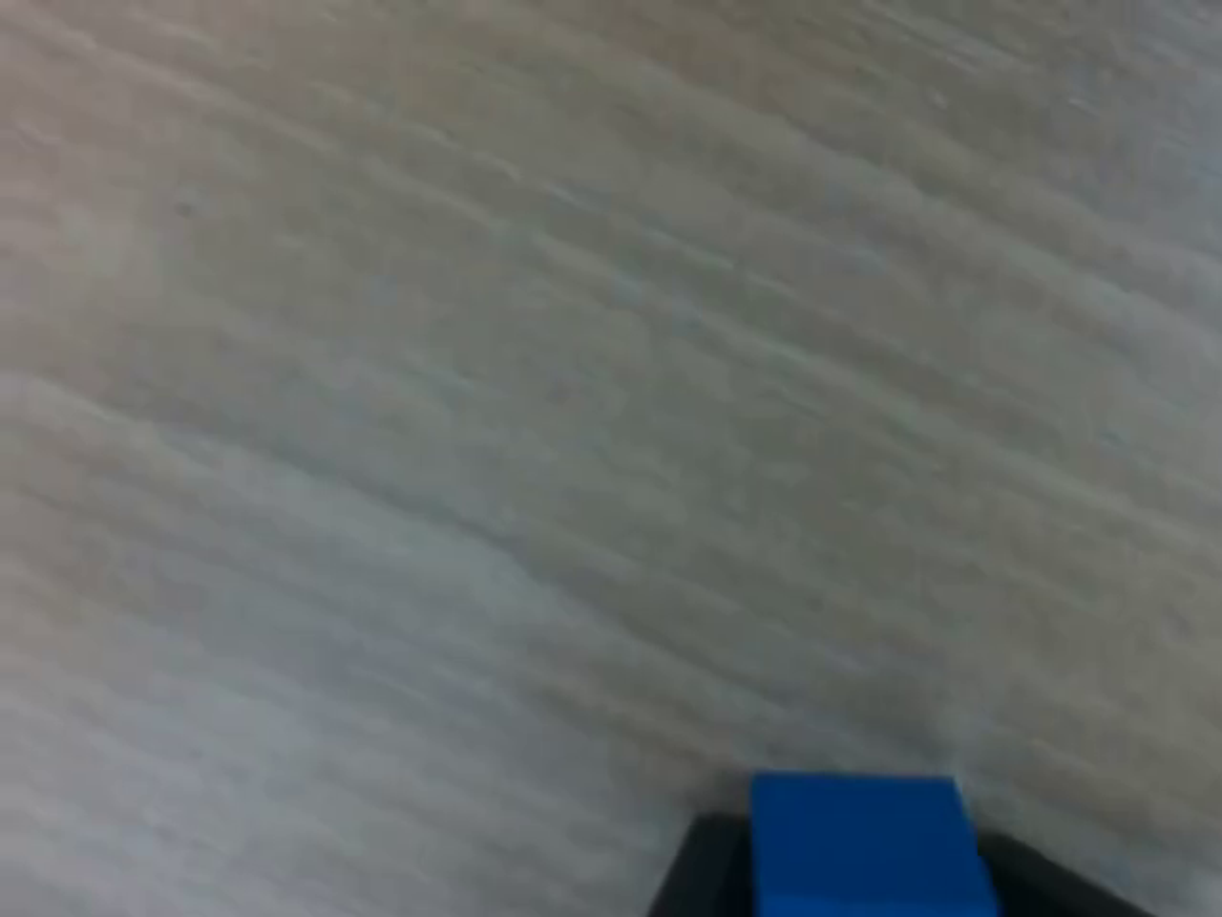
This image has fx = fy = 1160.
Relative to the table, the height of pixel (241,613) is 0.0 centimeters.
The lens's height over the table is 13.2 centimeters.
